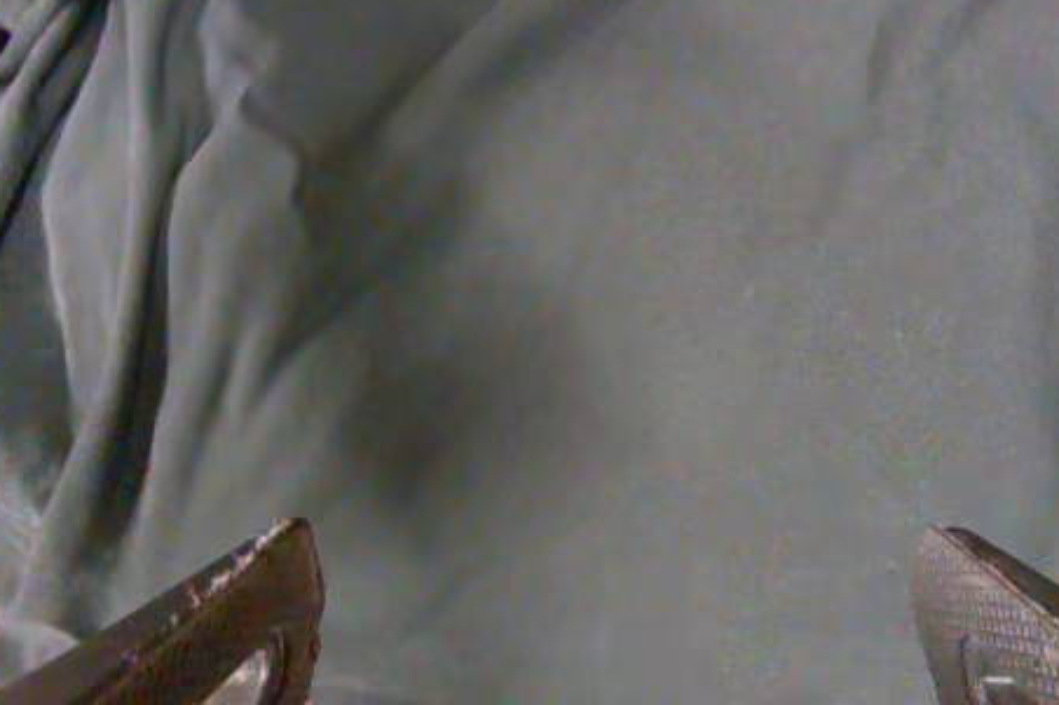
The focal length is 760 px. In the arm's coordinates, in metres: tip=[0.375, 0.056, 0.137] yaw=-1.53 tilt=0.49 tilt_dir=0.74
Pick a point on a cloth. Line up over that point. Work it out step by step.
Cloth: pixel (612, 226)
Going straight down, the gripper lands at: (792, 369)
Gap right in the picture ~ -0.060 m
Gap up in the picture ~ 0.043 m
Picture right, in the arm's axes = (cos(yaw), sin(yaw)) = (cos(-1.53), sin(-1.53)) = (0.041, -0.999)
Picture up, in the arm's axes = (-sin(yaw), cos(yaw)) = (0.999, 0.041)
Move = gap right * picture right + gap up * picture up = -0.060 * (0.041, -0.999) + 0.043 * (0.999, 0.041) = (0.040, 0.062) m
Target = tip + move = (0.375, 0.056) + (0.040, 0.062) = (0.415, 0.118) m
Length of the move = sqrt(0.040**2 + 0.062**2) = 0.074 m
Lined up already (within 0.02 m)? 0.074 >= 0.02, so no
